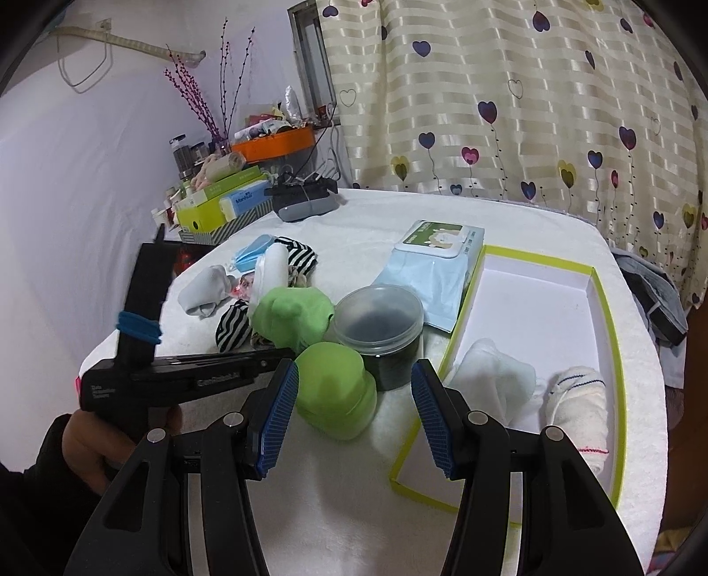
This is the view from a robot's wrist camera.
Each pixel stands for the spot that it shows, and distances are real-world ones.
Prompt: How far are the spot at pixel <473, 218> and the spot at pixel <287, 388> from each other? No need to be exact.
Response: Just about 0.45 m.

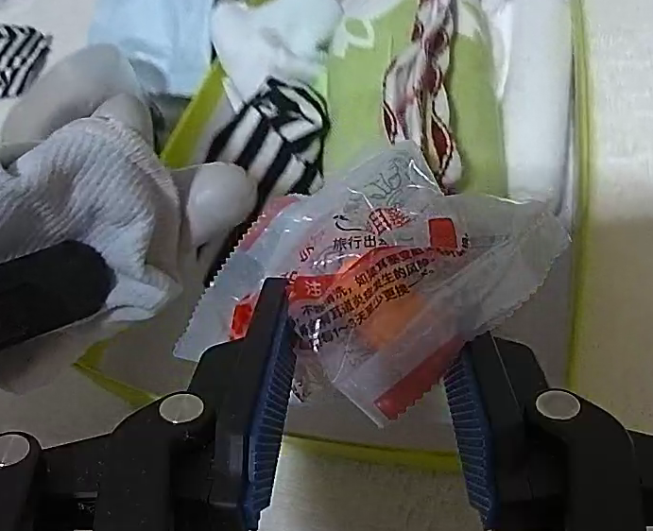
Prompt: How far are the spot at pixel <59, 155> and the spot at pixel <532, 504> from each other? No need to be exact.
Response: Just about 0.11 m.

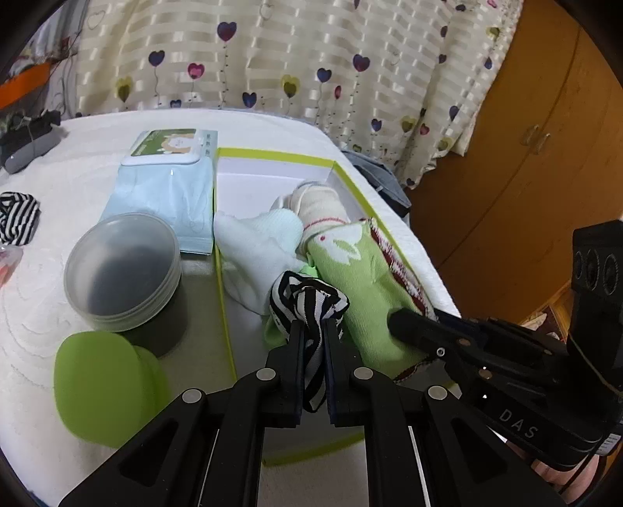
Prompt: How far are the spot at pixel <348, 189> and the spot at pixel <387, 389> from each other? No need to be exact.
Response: Just about 0.24 m.

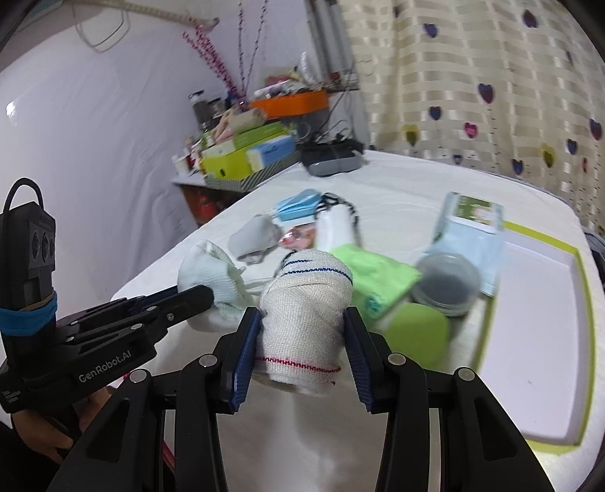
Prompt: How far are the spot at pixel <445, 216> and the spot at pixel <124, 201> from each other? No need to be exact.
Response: Just about 1.23 m.

